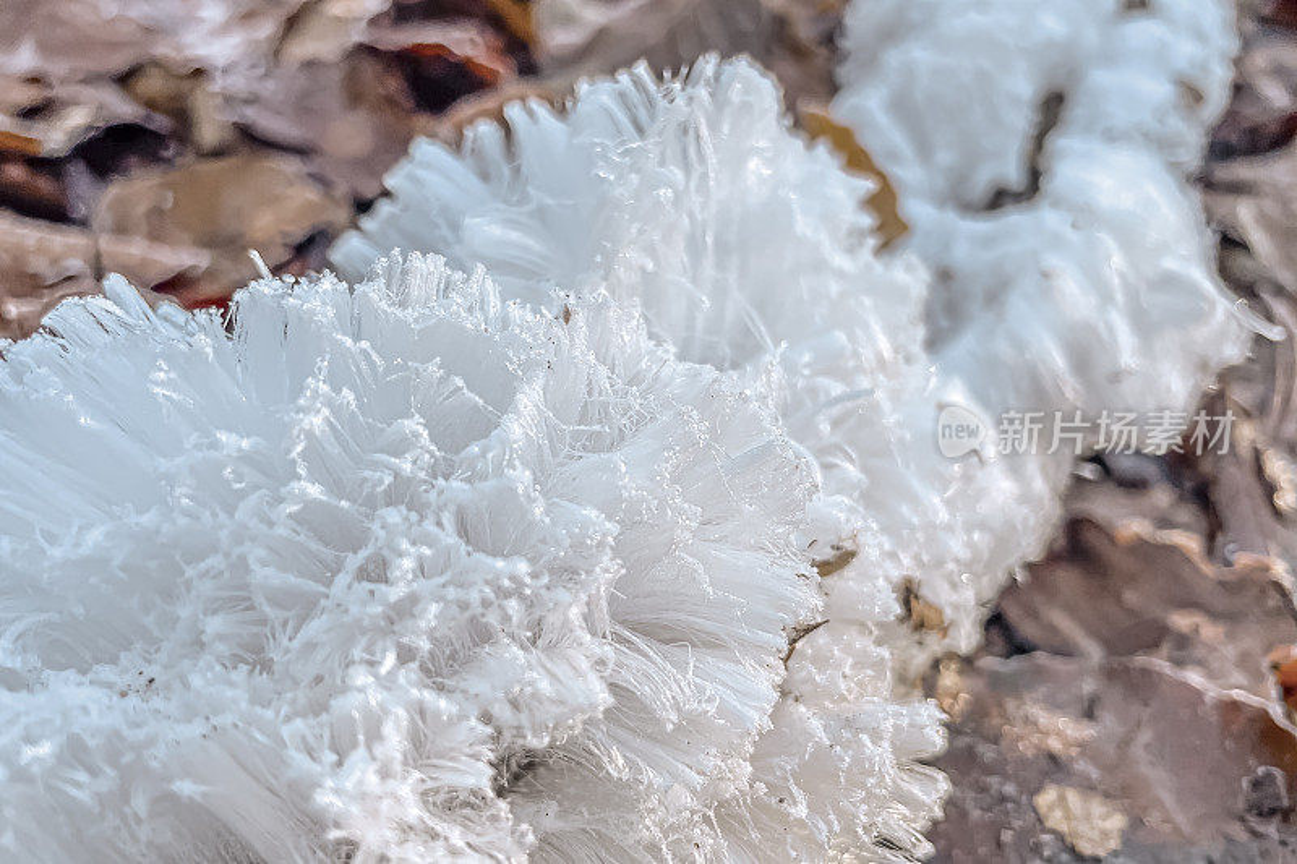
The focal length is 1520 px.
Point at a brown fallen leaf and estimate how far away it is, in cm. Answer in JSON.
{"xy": [224, 213], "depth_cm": 27.2}
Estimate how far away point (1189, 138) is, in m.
0.315
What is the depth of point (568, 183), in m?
0.245
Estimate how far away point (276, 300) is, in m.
0.197
